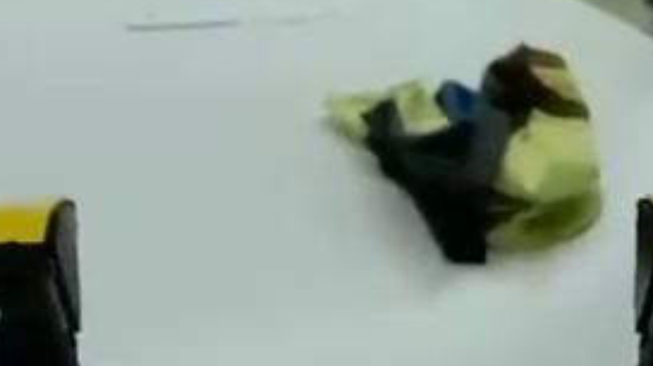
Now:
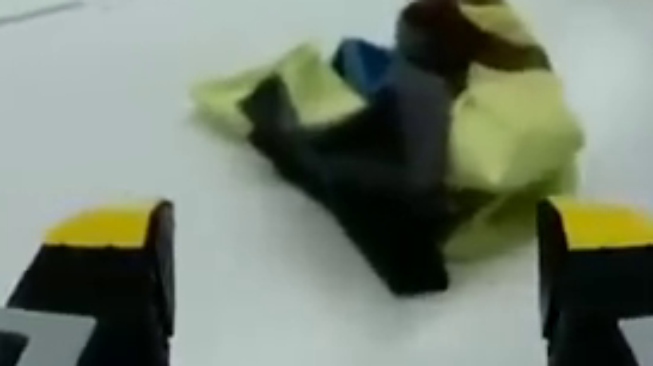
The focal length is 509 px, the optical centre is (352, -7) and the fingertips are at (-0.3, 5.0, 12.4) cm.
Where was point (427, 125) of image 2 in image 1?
[489, 147]
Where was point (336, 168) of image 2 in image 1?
[424, 168]
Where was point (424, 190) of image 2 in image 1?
[478, 191]
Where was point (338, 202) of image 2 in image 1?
[421, 193]
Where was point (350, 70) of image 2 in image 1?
[447, 103]
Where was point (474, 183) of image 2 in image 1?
[516, 192]
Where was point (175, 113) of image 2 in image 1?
[309, 117]
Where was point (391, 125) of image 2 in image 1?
[464, 143]
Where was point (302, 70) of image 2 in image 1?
[411, 98]
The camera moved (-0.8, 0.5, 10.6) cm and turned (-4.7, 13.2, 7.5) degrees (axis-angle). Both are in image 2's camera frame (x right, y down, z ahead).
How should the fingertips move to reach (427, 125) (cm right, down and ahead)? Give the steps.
In image 1: (489, 147)
Lens distortion: too large to triangulate
Estimated depth ≈ 22.3 cm
Right of the camera ≈ 3.4 cm
Down from the camera ≈ 6.0 cm
Offset = (right, down, depth) − fingertips = (3.4, 6.0, 22.3) − (-0.3, 5.0, 12.4) = (3.7, 1.0, 9.9) cm
Between the fingers? no
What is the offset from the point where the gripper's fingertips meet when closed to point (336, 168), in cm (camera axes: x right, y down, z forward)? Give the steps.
In image 1: (424, 168)
Lens distortion: small
Without the rotation = (424, 168) rotated by (4.7, -13.2, -7.5) degrees = (325, 118)
Disparity in y = 118 − 168 = -50 px
Pixels from centre = 118 − (-7) = 125 px
Depth = (focal length × move down − pixels from centre × move ahead) ÷ disparity = (509 × 0.5 − 125 × 10.6) ÷ (-50) = (254.5 − 1325) ÷ (-50) = -1070.5 ÷ (-50) = 21.4 cm
Right of the camera ≈ -0.7 cm
Down from the camera ≈ 7.7 cm
Offset = (right, down, depth) − fingertips = (-0.7, 7.7, 21.4) − (-0.3, 5.0, 12.4) = (-0.4, 2.7, 9.0) cm
Between the fingers? no
